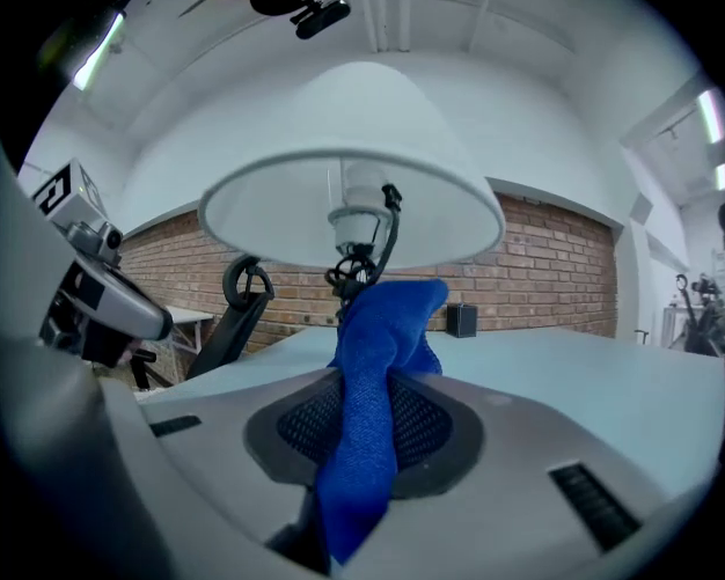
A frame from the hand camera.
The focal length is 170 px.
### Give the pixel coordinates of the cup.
Cup not visible.

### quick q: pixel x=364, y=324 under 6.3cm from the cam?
No.

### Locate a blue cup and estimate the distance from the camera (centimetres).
Not in the image.

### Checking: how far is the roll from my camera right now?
Not in this picture.

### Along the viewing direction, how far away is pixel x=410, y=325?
10.7cm.

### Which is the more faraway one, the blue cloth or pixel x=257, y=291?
Pixel x=257, y=291.

